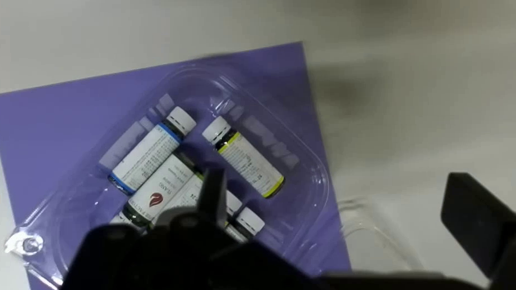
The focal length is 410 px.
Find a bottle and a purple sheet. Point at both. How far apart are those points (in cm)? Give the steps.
Bottle: at (252, 165), depth ≈ 33.2 cm
Purple sheet: at (52, 119), depth ≈ 32.1 cm
Offset in the image plane ≈ 16.1 cm
Depth offset = 33.2 - 32.1 = 1.1 cm
Total distance = √(offset in the image plane² + depth offset²) = √(16.1² + 1.1²) = 16.1 cm
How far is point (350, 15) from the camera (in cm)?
38.7
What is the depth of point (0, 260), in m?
0.310
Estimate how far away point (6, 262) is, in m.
0.311
